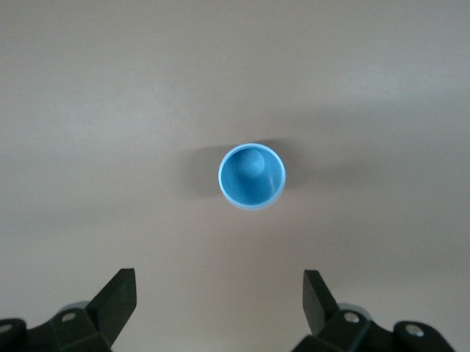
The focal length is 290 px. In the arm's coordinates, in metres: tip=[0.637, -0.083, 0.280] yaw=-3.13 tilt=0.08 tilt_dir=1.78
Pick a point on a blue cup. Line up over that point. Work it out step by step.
Blue cup: at (252, 170)
Spot straight below the gripper: (227, 188)
Error right in the image ≈ 0.038 m
Error up in the image ≈ 0.029 m
Image right, in the arm's axes = (cos(yaw), sin(yaw)) = (cos(-3.13), sin(-3.13)) = (-1.000, -0.012)
Image up, in the arm's axes = (-sin(yaw), cos(yaw)) = (0.012, -1.000)
Move = error right × image right + error up × image up = 0.038 × (-1.000, -0.012) + 0.029 × (0.012, -1.000) = (-0.038, -0.029) m
Target = tip + move = (0.637, -0.083) + (-0.038, -0.029) = (0.599, -0.112) m
Distance to move = √((-0.038)² + (-0.029)²) = 0.048 m
Lined up already (within 0.02 m)? 0.048 ≥ 0.02, so no
